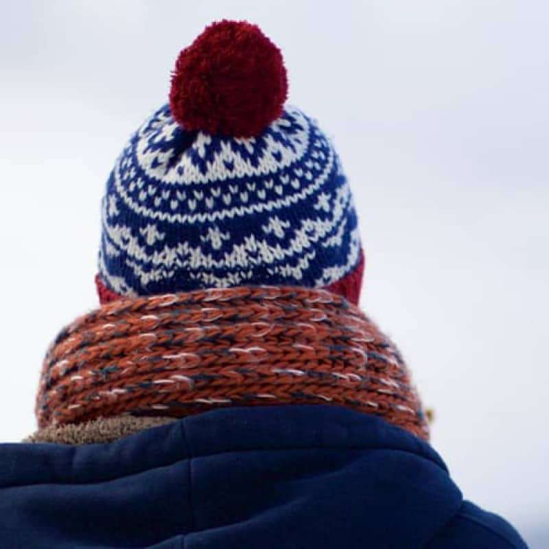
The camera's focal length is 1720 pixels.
distance camera the knit beanie hat near (228, 183)
1.36 metres

Estimate the distance from the camera to the red pom pom near (228, 81).
1.40 metres

will need to grip the knit beanie hat near (228, 183), how wide is it
0.21 metres

Tell me if the red pom pom near (228, 81) is wider than 0.2 metres.
nope

